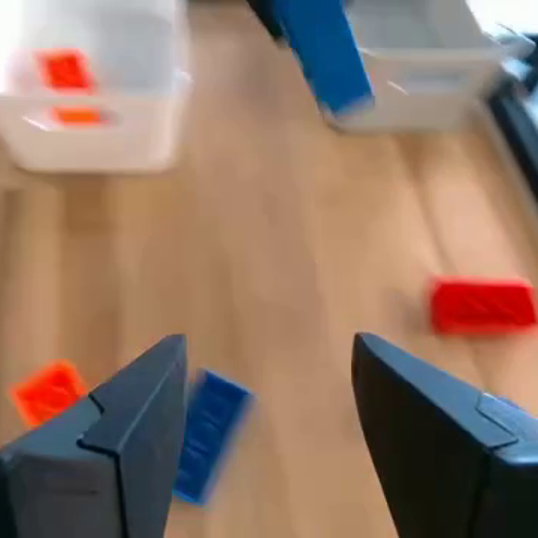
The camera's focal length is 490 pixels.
When the blue block located at (221, 398) and the orange block located at (51, 390) are slid together sideways, which edge of the blue block located at (221, 398) makes contact, left or right? Answer: left
To crop the orange block located at (51, 390) out of this picture while leaving the blue block located at (221, 398) in, which edge, left or right, should the crop come from? Answer: left
If the left and right halves of the photo were swapped, would the part of the white bin located at (127, 36) end up in the right half? Answer: yes
